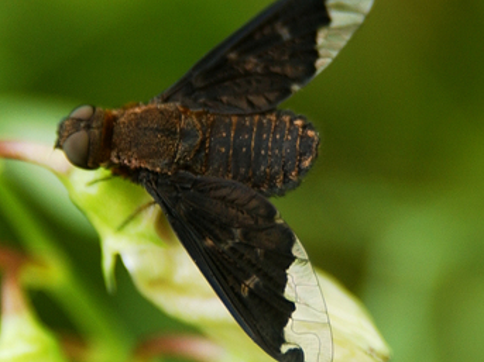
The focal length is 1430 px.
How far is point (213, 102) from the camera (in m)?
0.061
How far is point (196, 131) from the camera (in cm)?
5.8
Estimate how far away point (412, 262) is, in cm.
7.7
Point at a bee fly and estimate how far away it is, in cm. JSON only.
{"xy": [239, 159], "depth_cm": 5.7}
